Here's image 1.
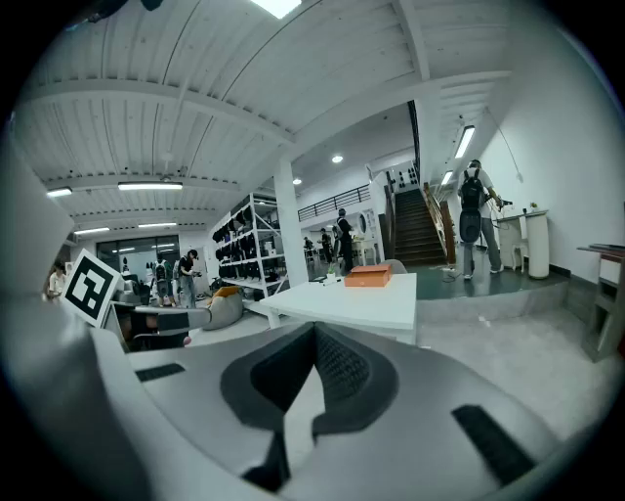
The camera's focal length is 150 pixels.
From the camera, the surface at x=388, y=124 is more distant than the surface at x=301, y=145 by 2.81 m.
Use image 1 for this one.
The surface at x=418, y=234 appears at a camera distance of 3.81 m.
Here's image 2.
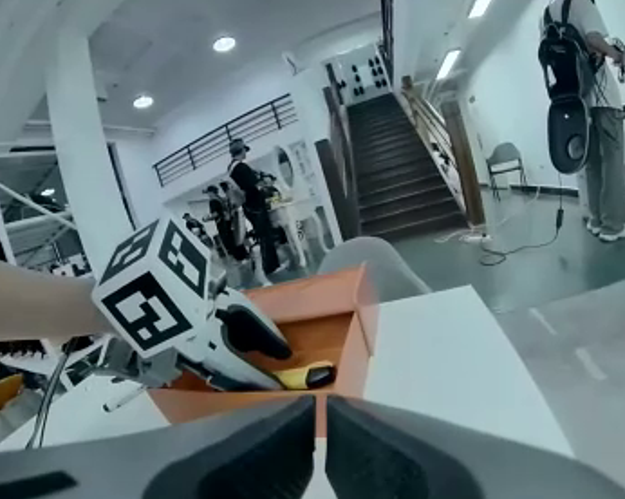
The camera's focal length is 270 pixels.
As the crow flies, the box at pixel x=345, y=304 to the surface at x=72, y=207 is 1.83 m.
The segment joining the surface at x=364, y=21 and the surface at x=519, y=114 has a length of 5.44 m.
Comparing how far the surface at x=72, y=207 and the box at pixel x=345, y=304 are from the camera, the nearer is the box at pixel x=345, y=304.
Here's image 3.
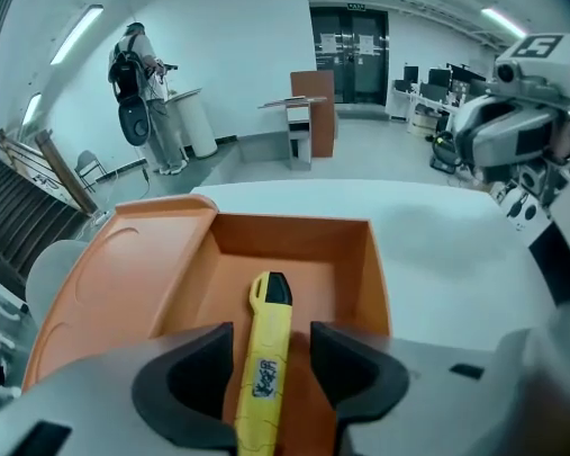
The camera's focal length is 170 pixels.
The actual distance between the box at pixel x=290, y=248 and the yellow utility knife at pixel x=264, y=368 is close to 0.10 m.
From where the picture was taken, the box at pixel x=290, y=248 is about 0.16 m away.
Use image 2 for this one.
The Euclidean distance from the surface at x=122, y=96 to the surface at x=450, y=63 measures 8.00 m.
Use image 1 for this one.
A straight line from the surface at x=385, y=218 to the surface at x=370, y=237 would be 0.70 m long.
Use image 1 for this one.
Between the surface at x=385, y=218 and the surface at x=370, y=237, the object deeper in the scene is the surface at x=370, y=237.
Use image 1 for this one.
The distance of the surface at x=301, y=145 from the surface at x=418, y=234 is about 3.88 m.
